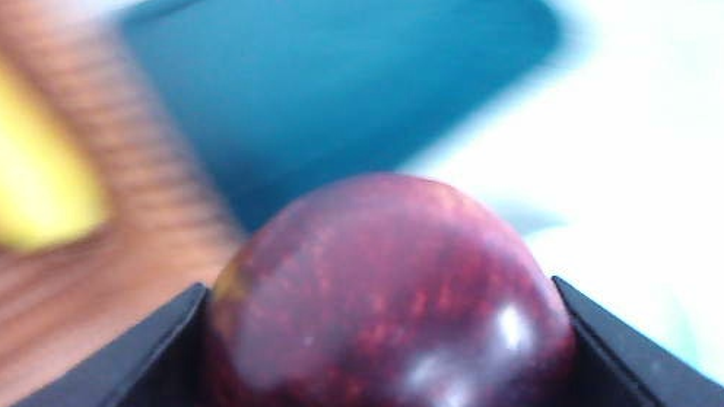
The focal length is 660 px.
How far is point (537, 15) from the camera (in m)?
0.44
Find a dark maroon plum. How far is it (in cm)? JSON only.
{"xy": [390, 336], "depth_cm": 8.6}
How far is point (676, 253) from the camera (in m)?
0.40
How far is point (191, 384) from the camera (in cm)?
10.8
